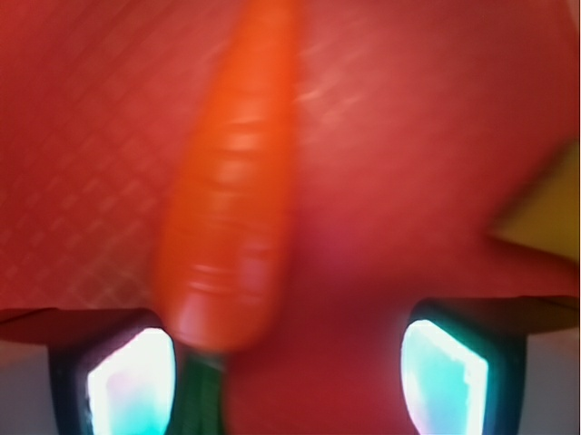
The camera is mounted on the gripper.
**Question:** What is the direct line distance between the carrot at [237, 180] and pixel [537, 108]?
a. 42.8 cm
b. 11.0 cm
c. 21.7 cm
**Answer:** b

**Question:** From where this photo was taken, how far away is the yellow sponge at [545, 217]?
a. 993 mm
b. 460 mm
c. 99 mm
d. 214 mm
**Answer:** c

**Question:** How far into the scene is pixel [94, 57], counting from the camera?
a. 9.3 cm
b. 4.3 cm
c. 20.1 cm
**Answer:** a

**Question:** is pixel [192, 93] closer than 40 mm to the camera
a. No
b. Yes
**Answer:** a

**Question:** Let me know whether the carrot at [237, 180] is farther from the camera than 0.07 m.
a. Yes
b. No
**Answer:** a

